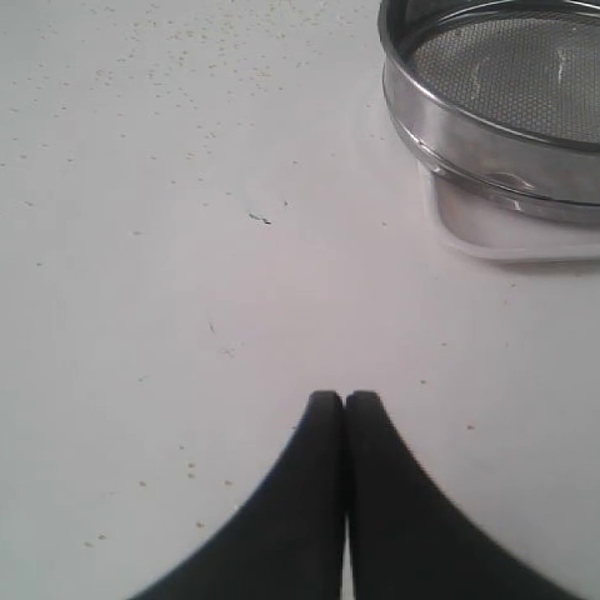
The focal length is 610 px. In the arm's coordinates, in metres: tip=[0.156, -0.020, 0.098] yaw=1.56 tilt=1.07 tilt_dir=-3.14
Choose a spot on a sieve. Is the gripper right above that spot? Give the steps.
Sieve: pixel (561, 100)
Going straight down, the gripper lands at: (344, 588)
Gap right in the picture ≈ 0.122 m
Gap up in the picture ≈ 0.245 m
Picture right, in the arm's axes = (cos(yaw), sin(yaw)) = (cos(1.56), sin(1.56)) = (0.011, 1.000)
Picture up, in the arm's axes = (-sin(yaw), cos(yaw)) = (-1.000, 0.011)
Move = gap right × picture right + gap up × picture up = 0.122 × (0.011, 1.000) + 0.245 × (-1.000, 0.011) = (-0.244, 0.125) m
Target = tip + move = (0.156, -0.020) + (-0.244, 0.125) = (-0.088, 0.105) m
Distance to move = √((-0.244)² + 0.125²) = 0.274 m
Lined up (within 0.02 m)? 0.274 ≥ 0.02, so no
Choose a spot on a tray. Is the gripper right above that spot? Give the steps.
Tray: pixel (588, 239)
Going straight down, the gripper lands at: (344, 588)
Gap right in the picture ≈ 0.118 m
Gap up in the picture ≈ 0.154 m
Picture right, in the arm's axes = (cos(yaw), sin(yaw)) = (cos(1.56), sin(1.56)) = (0.011, 1.000)
Picture up, in the arm's axes = (-sin(yaw), cos(yaw)) = (-1.000, 0.011)
Move = gap right × picture right + gap up × picture up = 0.118 × (0.011, 1.000) + 0.154 × (-1.000, 0.011) = (-0.153, 0.120) m
Target = tip + move = (0.156, -0.020) + (-0.153, 0.120) = (0.003, 0.100) m
Distance to move = √((-0.153)² + 0.120²) = 0.194 m
Lined up (within 0.02 m)? 0.194 ≥ 0.02, so no
